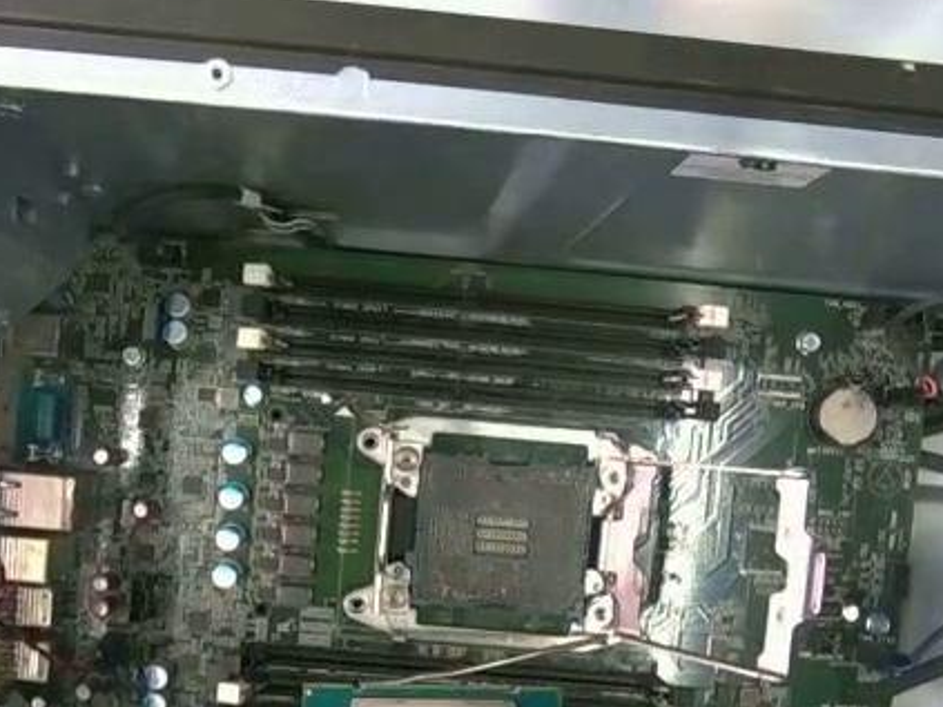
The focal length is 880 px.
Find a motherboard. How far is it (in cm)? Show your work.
Pixel: (293, 469)
Opposite edges: (6, 567), (897, 608)
Apparent span = √((897 − 6)² + (608 − 567)²) = 892 px
True span ≈ 30.3 cm
Depth = focal length × true span / apparent span = 880 × 30.3 / 892 = 29.9 cm
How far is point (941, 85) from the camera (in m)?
0.152
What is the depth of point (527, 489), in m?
0.303
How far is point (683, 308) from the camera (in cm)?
29.7
